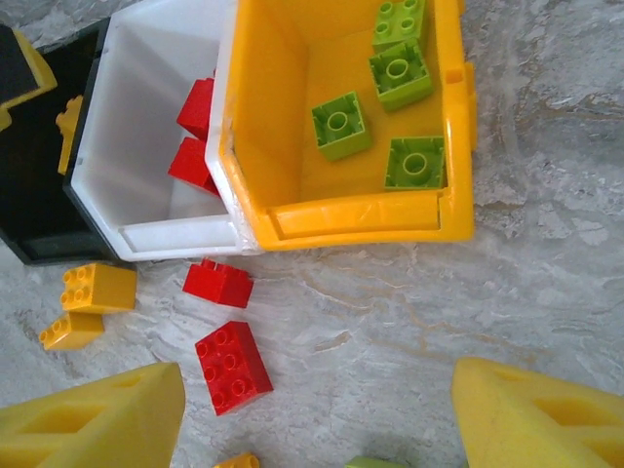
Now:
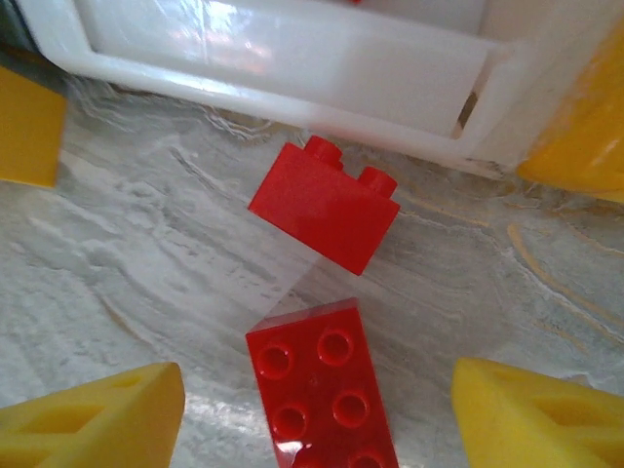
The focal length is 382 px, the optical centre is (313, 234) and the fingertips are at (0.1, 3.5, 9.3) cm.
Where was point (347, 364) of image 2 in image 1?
[225, 343]
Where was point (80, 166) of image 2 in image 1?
[142, 297]
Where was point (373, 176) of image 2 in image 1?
[222, 267]
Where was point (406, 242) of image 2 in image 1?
[263, 291]
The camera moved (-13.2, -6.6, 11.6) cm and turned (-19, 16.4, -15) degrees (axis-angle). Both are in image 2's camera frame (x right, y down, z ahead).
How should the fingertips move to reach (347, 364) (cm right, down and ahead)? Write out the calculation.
Same point in image 1: (225, 343)
Lens distortion: small
Corrected for the turn = (225, 343) rotated by (19, -16.4, 15) degrees = (91, 175)
Shift in x = 91 - 347 = -256 px
Pixels from centre = 91 - 313 = -222 px
Depth = (focal length * move right - pixels from centre * move ahead) / shift = (382 * (-13.2) - (-222) * 11.6) / (-256) = (-5042.4 - (-2575.2)) / (-256) = -2467.2 / (-256) = 9.6 cm
Right of the camera = (x - centre x) * depth / focal length = (347 - 313) * 9.6 / 382 = 0.9 cm
Down from the camera = (y - centre y) * depth / focal length = (364 - 234) * 9.6 / 382 = 3.3 cm
From the fingertips = (right, down, depth) - fingertips = (0.9, 3.3, 9.6) - (0.1, 3.5, 9.3) = (0.8, -0.2, 0.3) cm
Between the fingers? yes
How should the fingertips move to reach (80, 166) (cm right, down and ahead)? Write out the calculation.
Same point in image 1: (142, 297)
Lens distortion: small
Corrected for the turn = (142, 297) rotated by (19, -16.4, 15) degrees = (-15, 95)
Shift in x = -15 - 80 = -95 px
Pixels from centre = -15 - 313 = -328 px
Depth = (focal length * move right - pixels from centre * move ahead) / shift = (382 * (-13.2) - (-328) * 11.6) / (-95) = (-5042.4 - (-3804.8)) / (-95) = -1237.6 / (-95) = 13.0 cm
Right of the camera = (x - centre x) * depth / focal length = (80 - 313) * 13.0 / 382 = -7.9 cm
Down from the camera = (y - centre y) * depth / focal length = (166 - 234) * 13.0 / 382 = -2.3 cm
From the fingertips = (right, down, depth) - fingertips = (-7.9, -2.3, 13.0) - (0.1, 3.5, 9.3) = (-8.0, -5.8, 3.7) cm
Between the fingers? no
